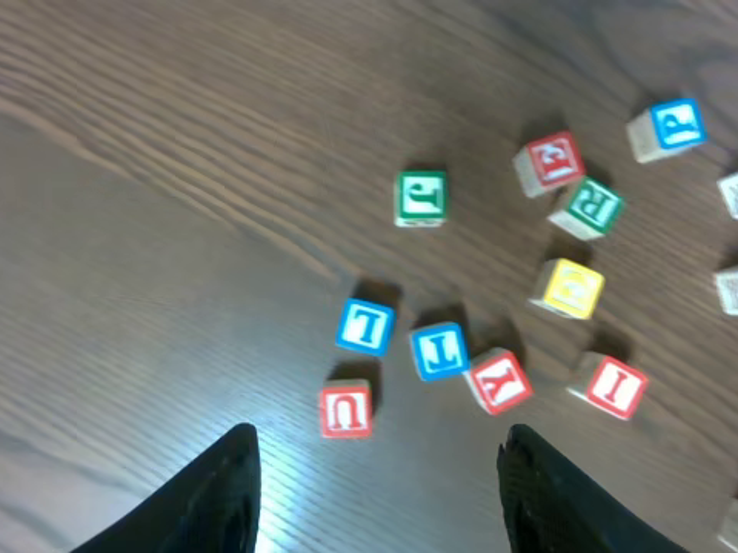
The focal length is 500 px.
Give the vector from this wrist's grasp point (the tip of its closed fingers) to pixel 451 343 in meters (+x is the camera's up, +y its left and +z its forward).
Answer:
(-0.007, -0.050, 0.212)

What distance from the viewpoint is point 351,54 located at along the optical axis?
1.148 ft

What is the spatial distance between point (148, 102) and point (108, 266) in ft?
0.385

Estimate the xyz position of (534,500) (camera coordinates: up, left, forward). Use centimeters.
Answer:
(-3.4, -2.5, 7.5)

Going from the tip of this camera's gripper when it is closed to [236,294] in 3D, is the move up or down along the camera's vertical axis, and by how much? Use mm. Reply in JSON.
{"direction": "up", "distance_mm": 22}

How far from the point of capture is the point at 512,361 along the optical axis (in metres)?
0.307

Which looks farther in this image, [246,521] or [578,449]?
[578,449]

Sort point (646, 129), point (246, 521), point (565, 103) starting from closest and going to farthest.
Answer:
point (246, 521) < point (646, 129) < point (565, 103)

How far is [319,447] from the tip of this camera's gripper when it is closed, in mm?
254

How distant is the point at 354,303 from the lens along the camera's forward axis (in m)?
0.309

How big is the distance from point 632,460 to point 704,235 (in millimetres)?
163

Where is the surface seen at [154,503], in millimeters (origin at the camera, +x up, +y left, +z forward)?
(-30, 28, 65)

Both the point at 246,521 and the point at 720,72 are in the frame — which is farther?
the point at 720,72

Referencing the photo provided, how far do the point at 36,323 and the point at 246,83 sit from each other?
0.218 meters

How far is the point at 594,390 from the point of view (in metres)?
0.306

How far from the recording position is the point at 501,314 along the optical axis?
0.339 m

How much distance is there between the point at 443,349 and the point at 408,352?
0.120 feet

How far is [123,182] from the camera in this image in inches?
13.55

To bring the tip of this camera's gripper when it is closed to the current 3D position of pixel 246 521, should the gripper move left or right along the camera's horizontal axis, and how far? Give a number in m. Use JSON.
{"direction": "left", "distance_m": 0.022}

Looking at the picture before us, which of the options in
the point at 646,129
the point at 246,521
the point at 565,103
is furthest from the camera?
the point at 565,103

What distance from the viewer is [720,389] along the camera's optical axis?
33.6cm

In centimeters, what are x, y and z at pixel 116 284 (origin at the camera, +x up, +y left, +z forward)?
(-0.6, 17.2, 34.0)

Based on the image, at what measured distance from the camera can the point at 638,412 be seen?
335 millimetres

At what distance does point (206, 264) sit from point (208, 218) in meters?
0.032

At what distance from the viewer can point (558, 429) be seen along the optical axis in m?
0.335

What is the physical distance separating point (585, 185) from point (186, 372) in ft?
0.944
